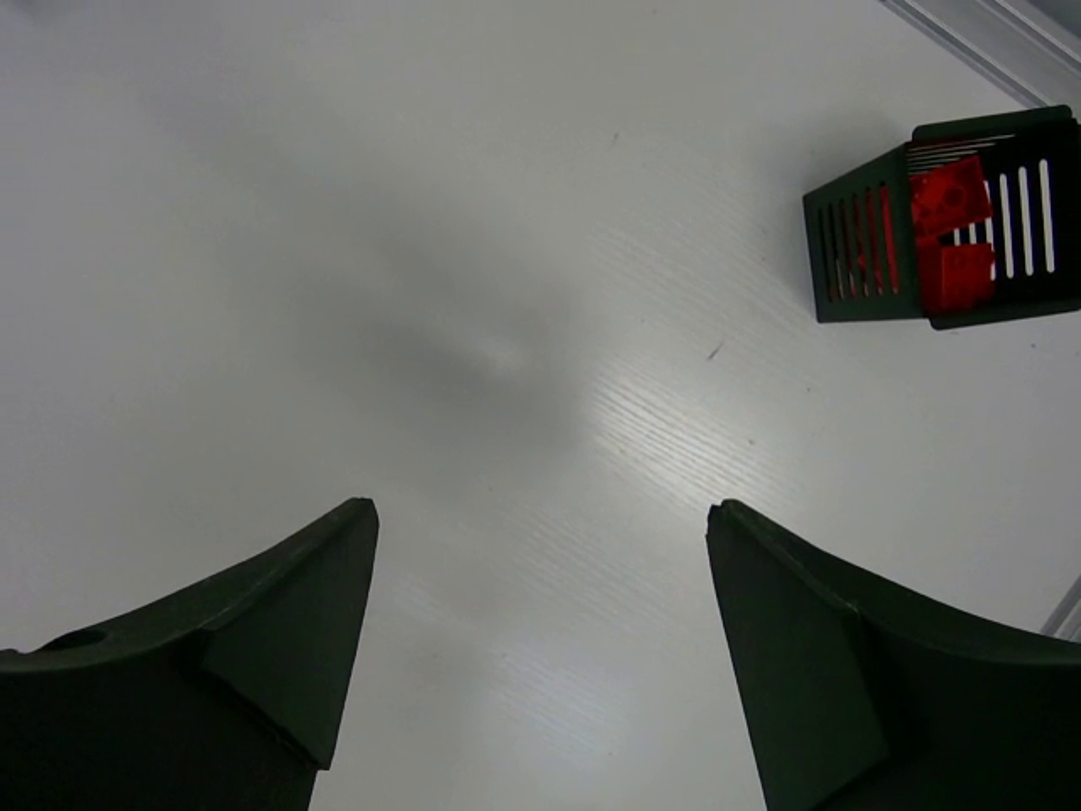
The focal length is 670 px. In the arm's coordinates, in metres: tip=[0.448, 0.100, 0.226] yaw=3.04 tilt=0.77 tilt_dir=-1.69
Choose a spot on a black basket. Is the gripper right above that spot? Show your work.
Black basket: pixel (862, 232)
Spot straight below the gripper: (537, 413)
Gap right in the image ≈ 0.156 m
Gap up in the image ≈ 0.092 m
Image right, in the arm's axes = (cos(yaw), sin(yaw)) = (cos(3.04), sin(3.04)) = (-0.995, 0.101)
Image up, in the arm's axes = (-sin(yaw), cos(yaw)) = (-0.101, -0.995)
Move = gap right × image right + gap up × image up = 0.156 × (-0.995, 0.101) + 0.092 × (-0.101, -0.995) = (-0.165, -0.076) m
New position = tip + move = (0.448, 0.100) + (-0.165, -0.076) = (0.283, 0.024) m
Distance to move = √((-0.165)² + (-0.076)²) = 0.182 m
Lined up (within 0.02 m)? 0.182 ≥ 0.02, so no
